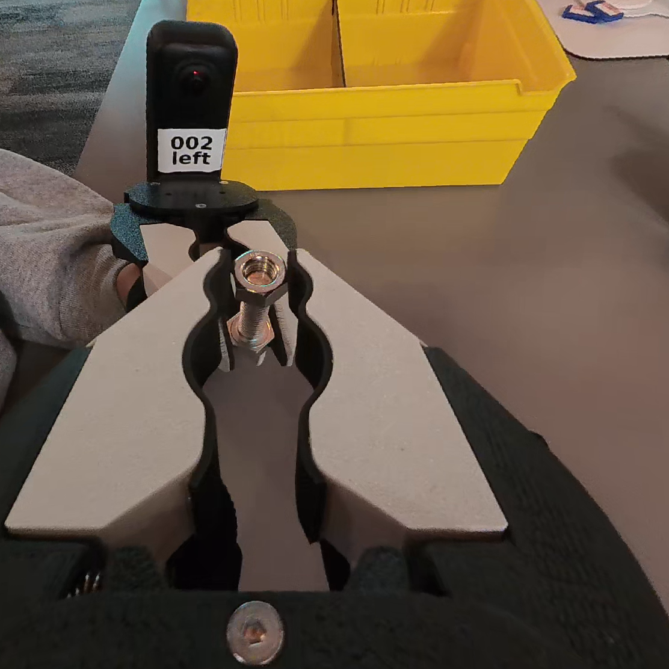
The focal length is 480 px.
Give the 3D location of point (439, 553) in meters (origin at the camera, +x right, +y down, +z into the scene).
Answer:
(0.012, 0.027, 0.067)

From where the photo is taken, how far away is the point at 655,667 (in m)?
0.060

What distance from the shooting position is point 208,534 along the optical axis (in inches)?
10.51

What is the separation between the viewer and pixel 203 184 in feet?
0.882

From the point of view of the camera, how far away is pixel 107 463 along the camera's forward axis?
70mm

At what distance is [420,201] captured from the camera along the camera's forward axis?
406 mm

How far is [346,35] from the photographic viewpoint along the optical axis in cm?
46.7

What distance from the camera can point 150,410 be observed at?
79mm

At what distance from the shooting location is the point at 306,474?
0.076 meters

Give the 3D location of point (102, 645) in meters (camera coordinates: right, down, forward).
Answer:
(-0.024, 0.031, 0.049)

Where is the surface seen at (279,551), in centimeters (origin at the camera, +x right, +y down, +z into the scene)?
(-3.4, 11.4, 26.7)

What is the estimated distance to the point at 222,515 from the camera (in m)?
0.272
